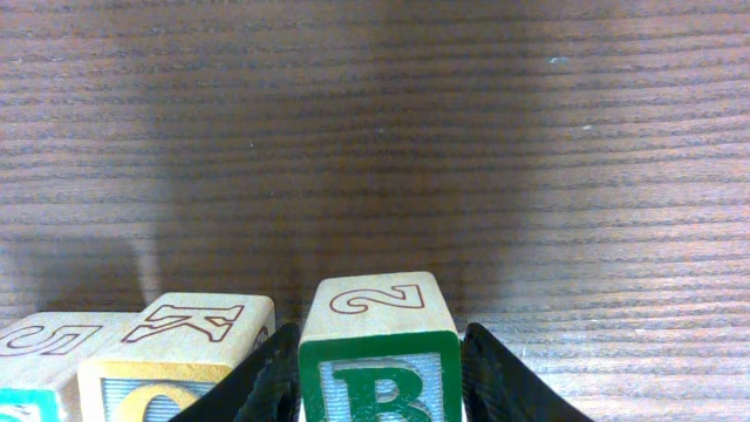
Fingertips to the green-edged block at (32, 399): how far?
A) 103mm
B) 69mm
B
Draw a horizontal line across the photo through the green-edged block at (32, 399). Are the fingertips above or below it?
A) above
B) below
A
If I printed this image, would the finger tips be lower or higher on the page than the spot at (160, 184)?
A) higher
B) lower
B
